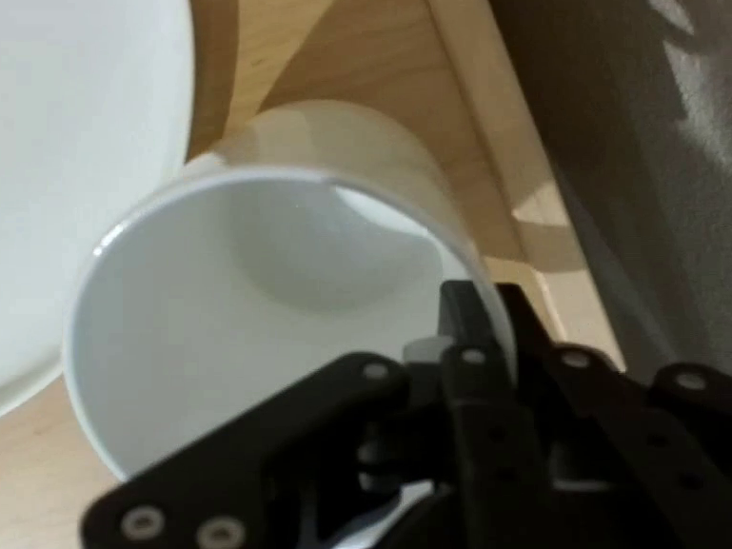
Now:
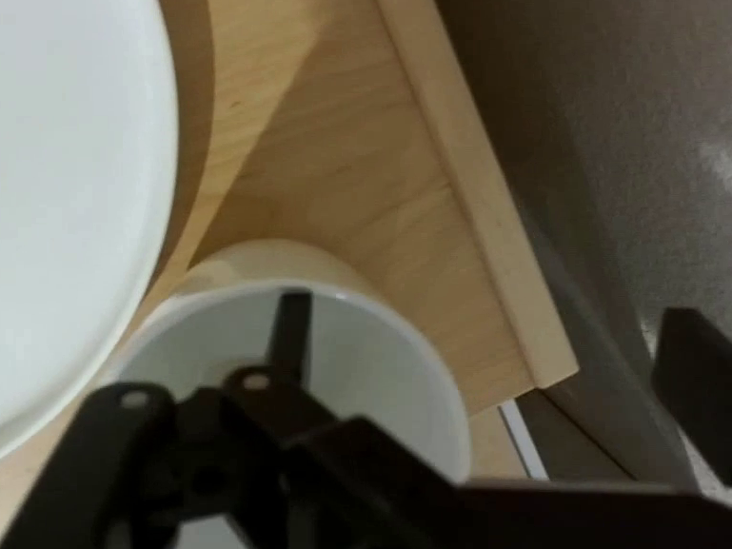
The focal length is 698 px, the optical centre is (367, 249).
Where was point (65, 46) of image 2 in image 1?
out of view
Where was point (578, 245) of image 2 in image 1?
[642, 256]
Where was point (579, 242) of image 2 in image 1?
[643, 252]
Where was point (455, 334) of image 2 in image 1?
hidden
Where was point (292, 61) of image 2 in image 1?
[318, 17]
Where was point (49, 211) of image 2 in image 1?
[63, 164]
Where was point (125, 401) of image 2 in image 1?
on the gripper
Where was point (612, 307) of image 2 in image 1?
[677, 324]
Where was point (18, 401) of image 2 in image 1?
[23, 358]
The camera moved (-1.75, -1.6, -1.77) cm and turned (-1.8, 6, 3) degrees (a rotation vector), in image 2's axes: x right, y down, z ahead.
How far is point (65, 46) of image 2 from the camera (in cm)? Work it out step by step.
Match in image 1: out of view, so can't triangulate
Depth by eye ~ 22.1 cm
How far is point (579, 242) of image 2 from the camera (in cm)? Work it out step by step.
Match in image 1: (643, 252)
Lens distortion: small
Without the rotation = (643, 252) rotated by (1.8, -6, -3) degrees = (561, 218)
Shift in y = 218 - 242 = -24 px
Pixels from centre = 218 - 249 = -31 px
Depth = (focal length * move down - pixels from centre * move ahead) / shift = (698 * (-1.6) - (-31) * (-1.77)) / (-24) = (-1116.8 - 54.87) / (-24) = -1171.67 / (-24) = 48.8 cm
